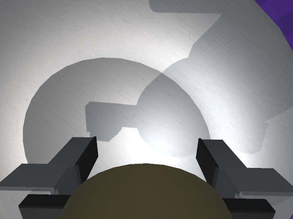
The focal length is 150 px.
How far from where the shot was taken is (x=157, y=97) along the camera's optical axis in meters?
0.109

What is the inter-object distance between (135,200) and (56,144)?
0.118 m

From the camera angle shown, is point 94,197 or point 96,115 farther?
point 96,115

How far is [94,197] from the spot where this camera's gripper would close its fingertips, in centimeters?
7.1

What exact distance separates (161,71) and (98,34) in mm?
46

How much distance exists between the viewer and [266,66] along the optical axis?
0.088 m

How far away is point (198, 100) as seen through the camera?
10.5 centimetres

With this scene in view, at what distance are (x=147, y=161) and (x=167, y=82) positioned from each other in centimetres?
6.3

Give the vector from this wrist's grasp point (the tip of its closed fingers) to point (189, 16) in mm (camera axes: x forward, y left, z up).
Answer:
(-21, -24, 79)

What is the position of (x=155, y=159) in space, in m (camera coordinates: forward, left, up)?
(0.121, -0.007, -0.039)

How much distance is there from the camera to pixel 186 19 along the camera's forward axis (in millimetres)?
88

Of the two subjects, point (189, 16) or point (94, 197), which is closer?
point (94, 197)

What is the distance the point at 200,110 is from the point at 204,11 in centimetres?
5.9

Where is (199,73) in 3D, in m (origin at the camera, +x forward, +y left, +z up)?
(0.098, -0.033, 0.023)

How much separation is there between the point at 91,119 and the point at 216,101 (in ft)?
0.297

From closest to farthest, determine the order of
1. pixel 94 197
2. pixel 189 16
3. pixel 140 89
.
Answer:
pixel 94 197 → pixel 189 16 → pixel 140 89

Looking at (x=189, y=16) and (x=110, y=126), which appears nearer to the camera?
(x=189, y=16)

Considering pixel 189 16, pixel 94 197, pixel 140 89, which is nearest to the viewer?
pixel 94 197

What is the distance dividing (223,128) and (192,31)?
0.216 feet

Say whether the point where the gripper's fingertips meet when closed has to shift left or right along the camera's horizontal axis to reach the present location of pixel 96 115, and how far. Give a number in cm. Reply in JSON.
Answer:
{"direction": "left", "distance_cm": 3.9}

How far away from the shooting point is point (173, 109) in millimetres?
110

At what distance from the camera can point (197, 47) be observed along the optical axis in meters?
0.092

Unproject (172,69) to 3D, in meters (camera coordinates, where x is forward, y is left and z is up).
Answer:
(0.101, -0.017, 0.026)

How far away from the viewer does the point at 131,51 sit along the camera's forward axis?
0.333 ft

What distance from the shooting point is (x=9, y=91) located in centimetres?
11.5

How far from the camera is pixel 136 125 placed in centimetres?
11.6
